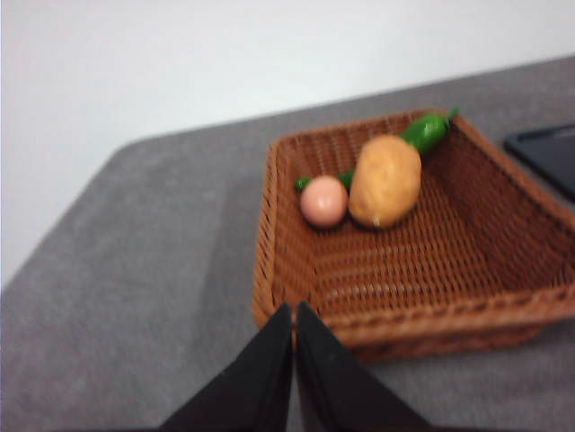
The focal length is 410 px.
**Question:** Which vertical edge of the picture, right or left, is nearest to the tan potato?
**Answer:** right

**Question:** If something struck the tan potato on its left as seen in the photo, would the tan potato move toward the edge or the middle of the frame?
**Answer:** the edge

